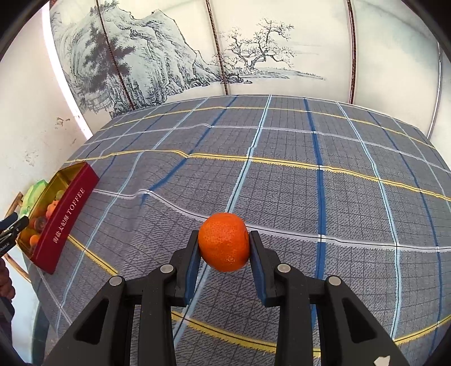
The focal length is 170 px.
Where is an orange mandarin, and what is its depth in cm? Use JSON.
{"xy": [224, 242], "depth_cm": 9.7}
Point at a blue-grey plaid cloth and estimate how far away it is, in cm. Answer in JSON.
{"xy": [310, 197], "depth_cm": 18.7}
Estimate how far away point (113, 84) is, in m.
0.623
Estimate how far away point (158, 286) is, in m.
0.065
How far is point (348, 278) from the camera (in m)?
0.115
